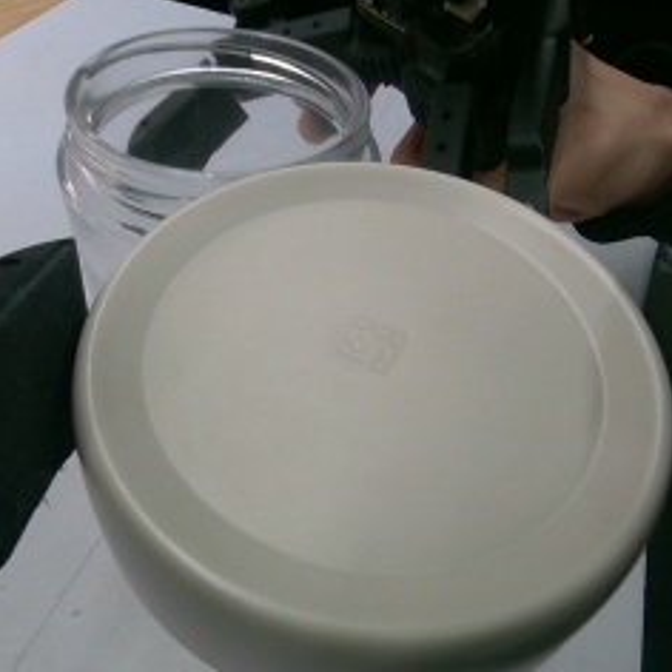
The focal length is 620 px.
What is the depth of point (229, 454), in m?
0.073
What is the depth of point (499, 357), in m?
0.082
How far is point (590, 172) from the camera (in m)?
0.208
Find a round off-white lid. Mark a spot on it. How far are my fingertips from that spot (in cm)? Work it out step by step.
Where the fingertips would meet: at (352, 303), depth ≈ 10.8 cm
Round off-white lid: at (377, 411), depth ≈ 7.7 cm
Forward = object depth - fingertip depth = 7.7 - 10.8 = -3.1 cm
Right of the fingertips ≈ 0.2 cm
Down from the fingertips ≈ 1.5 cm
Straight-line distance = √(forward² + right² + down²) = √((-3.1)² + 0.2² + 1.5²) = 3.4 cm
